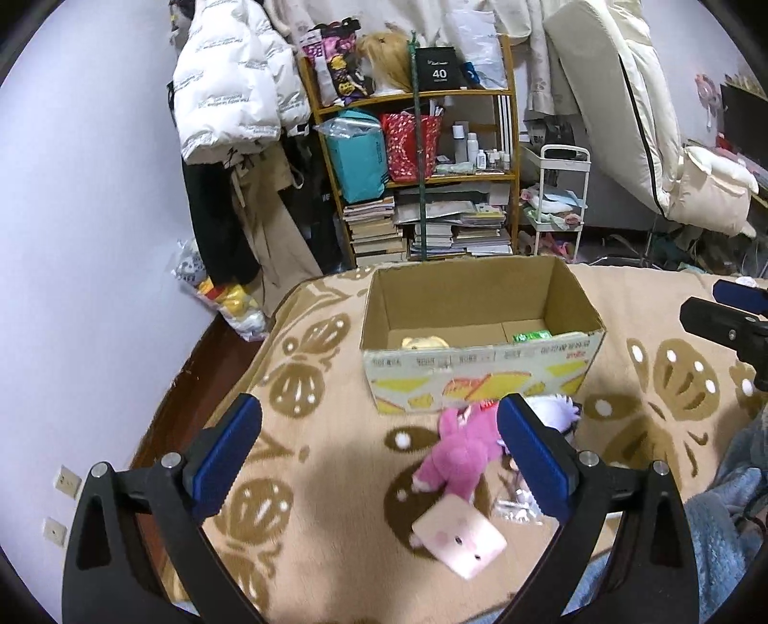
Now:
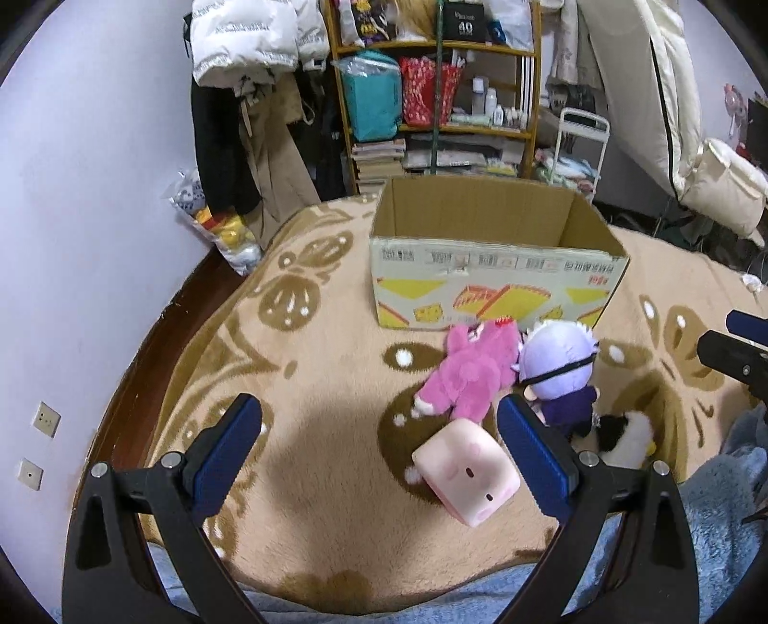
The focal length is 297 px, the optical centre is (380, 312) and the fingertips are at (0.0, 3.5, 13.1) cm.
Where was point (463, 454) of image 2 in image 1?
[454, 525]
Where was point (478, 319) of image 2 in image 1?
[466, 402]
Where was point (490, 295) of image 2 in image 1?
[474, 383]
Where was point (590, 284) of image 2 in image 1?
[568, 359]
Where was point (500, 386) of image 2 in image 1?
[488, 459]
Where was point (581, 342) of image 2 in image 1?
[561, 414]
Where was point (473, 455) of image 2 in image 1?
[462, 525]
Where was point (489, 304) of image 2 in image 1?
[474, 389]
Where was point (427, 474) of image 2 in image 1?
[426, 541]
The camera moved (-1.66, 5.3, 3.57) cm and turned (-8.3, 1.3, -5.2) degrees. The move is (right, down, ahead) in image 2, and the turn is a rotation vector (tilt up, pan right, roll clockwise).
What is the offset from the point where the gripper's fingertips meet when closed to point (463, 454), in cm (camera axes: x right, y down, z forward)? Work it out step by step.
In image 1: (454, 525)
Lens distortion: too large to triangulate
Depth: about 17.7 cm
Right of the camera: about 5.6 cm
Down from the camera: about 9.5 cm
From the fingertips = (right, down, depth) - fingertips = (5.6, 9.5, 17.7) - (0.0, 3.5, 13.1) = (5.6, 6.0, 4.6) cm
Between the fingers? no
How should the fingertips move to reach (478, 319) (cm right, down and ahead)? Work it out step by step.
In image 1: (466, 402)
Lens distortion: too large to triangulate
Depth: about 28.2 cm
Right of the camera: about 9.7 cm
Down from the camera: about 0.6 cm
From the fingertips = (right, down, depth) - fingertips = (9.7, 0.6, 28.2) - (0.0, 3.5, 13.1) = (9.7, -2.9, 15.1) cm
Between the fingers? no
